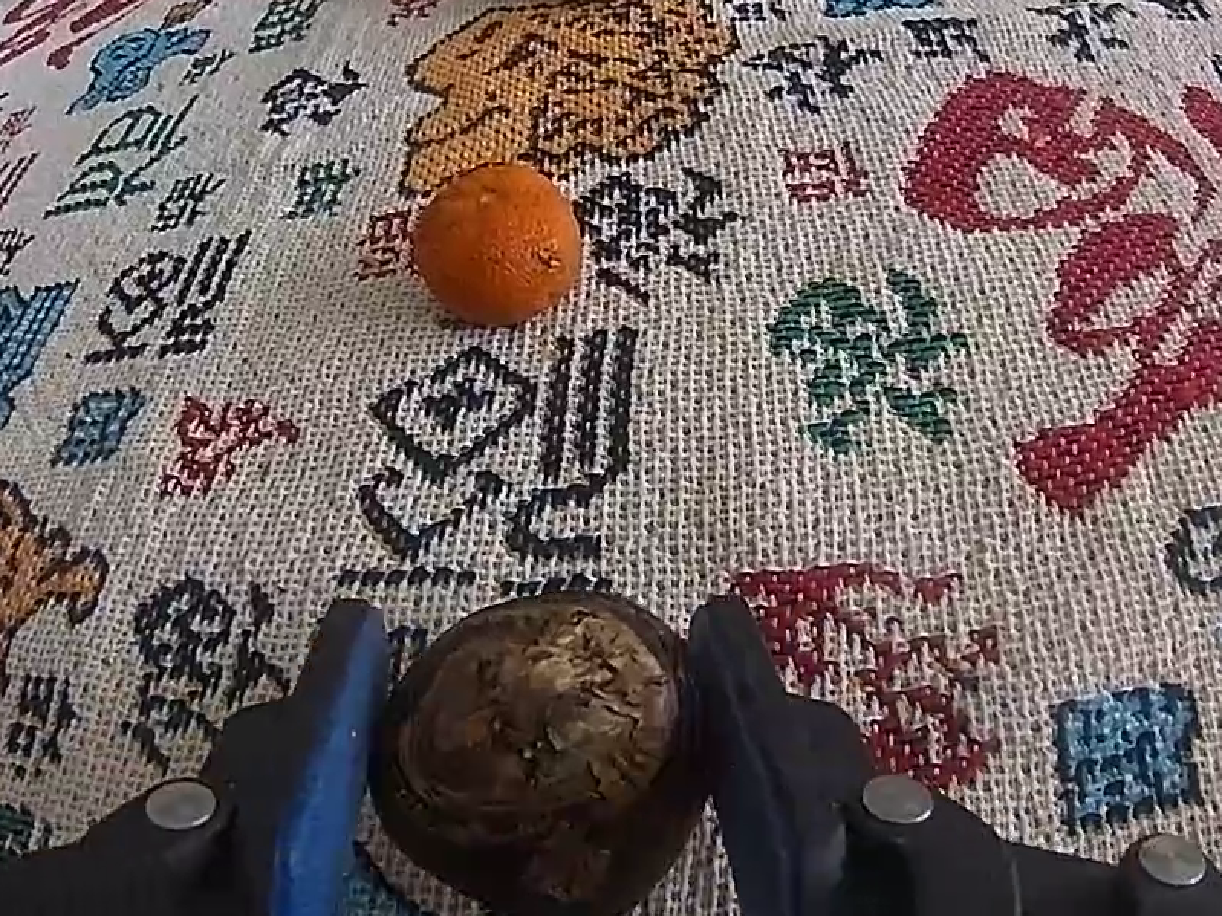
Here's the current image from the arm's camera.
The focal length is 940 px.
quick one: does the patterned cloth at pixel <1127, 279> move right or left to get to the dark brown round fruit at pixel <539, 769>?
left

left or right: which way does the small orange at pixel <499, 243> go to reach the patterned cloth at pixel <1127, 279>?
right

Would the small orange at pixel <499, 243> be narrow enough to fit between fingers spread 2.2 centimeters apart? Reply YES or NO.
NO

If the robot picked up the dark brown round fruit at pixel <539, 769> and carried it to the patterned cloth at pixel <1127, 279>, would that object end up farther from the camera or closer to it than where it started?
farther

